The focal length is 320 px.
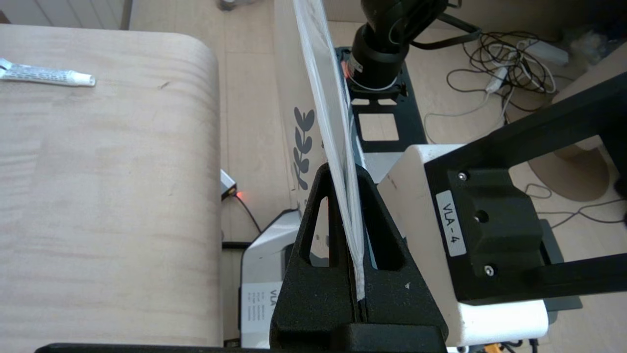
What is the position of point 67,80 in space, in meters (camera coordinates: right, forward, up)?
(-0.214, 0.274, 0.088)

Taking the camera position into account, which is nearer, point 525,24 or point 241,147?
point 241,147

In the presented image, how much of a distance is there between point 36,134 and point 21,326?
0.473 feet

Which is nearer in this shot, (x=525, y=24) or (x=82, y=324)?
(x=82, y=324)

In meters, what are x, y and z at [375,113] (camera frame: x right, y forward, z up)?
(0.097, 0.523, 0.112)

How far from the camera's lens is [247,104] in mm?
1189

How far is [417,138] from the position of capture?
0.511m

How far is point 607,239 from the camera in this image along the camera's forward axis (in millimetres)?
1273

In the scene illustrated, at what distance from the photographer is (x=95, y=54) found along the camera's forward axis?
0.295m

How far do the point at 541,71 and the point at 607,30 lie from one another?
44.0 cm

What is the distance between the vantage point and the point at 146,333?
212mm

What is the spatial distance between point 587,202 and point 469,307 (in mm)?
1547

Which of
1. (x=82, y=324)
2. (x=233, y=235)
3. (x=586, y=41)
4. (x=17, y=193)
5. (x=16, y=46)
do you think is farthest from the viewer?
(x=586, y=41)

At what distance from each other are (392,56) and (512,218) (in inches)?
13.75

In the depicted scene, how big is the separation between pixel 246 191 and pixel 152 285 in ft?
2.715

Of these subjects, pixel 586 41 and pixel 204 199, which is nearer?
pixel 204 199

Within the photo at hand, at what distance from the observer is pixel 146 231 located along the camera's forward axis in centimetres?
23.9

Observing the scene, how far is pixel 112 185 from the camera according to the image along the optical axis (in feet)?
0.816

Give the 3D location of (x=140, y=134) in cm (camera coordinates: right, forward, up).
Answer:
(-14.9, 27.1, 4.1)

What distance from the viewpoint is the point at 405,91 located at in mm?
542

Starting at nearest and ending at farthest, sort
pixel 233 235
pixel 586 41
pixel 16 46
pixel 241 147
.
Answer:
1. pixel 16 46
2. pixel 233 235
3. pixel 241 147
4. pixel 586 41

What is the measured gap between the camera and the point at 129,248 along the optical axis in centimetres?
23.2
